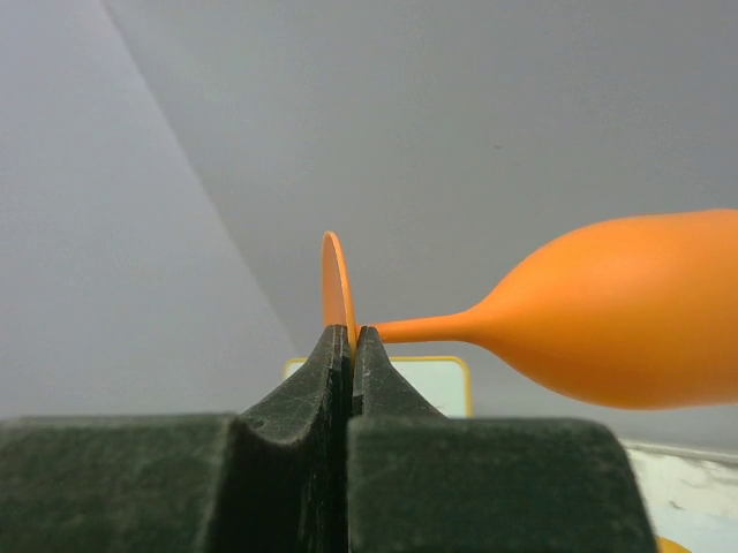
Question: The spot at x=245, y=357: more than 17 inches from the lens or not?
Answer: yes

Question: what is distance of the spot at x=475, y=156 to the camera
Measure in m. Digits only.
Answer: 0.563

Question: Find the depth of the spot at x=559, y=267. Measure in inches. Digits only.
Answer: 6.3

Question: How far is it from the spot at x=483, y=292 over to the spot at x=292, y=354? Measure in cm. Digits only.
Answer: 49.5

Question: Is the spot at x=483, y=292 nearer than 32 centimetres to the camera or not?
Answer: no

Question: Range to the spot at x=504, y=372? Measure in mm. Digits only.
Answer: 748

